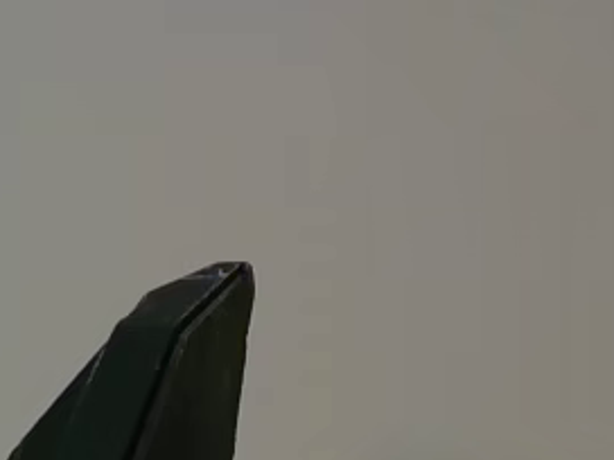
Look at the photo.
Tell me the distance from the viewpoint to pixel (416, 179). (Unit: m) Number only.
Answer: 0.259
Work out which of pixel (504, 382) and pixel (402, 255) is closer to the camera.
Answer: pixel (504, 382)
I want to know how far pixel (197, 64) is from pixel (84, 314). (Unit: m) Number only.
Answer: 0.114
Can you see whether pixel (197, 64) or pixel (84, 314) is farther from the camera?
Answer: pixel (197, 64)
